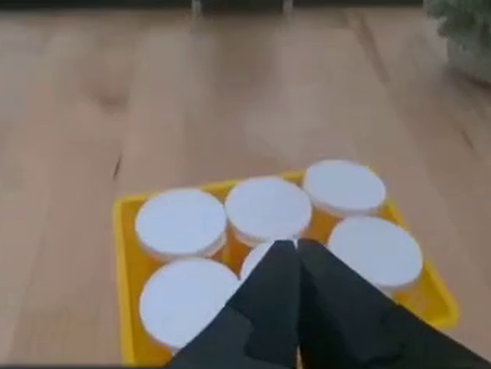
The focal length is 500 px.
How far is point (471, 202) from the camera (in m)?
0.358
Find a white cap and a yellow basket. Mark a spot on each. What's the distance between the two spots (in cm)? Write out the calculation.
White cap: pixel (192, 286), depth: about 21.5 cm
Yellow basket: pixel (426, 298), depth: about 23.2 cm
Gap across the image: about 10.8 cm
Depth gap = 23.2 - 21.5 = 1.7 cm
Distance = sqrt(gap across the image^2 + depth gap^2) = sqrt(10.8^2 + 1.7^2) = 10.9 cm
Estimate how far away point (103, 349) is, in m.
0.265
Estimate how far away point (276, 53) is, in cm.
50.7
